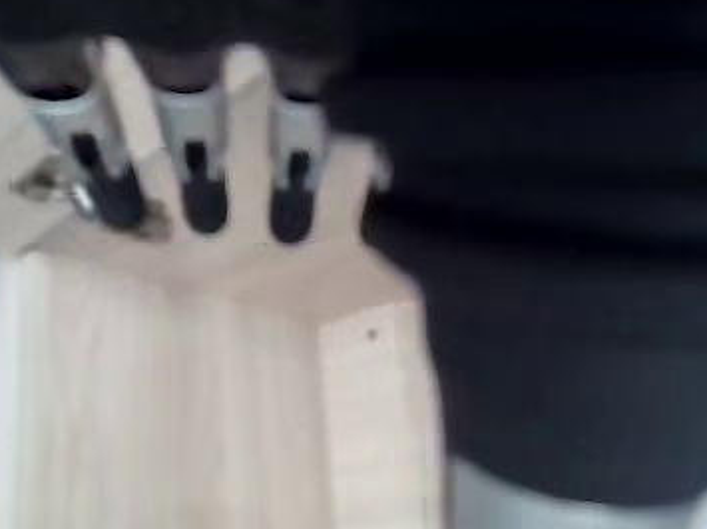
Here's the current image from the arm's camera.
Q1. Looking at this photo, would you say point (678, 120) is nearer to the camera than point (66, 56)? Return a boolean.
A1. true

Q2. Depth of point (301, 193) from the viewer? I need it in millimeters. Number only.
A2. 140

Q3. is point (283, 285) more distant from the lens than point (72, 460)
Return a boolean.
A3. true

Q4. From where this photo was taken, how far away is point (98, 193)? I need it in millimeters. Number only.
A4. 139

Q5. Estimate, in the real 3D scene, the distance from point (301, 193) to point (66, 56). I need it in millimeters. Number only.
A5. 58

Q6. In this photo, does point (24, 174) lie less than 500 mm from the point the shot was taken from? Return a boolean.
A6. true

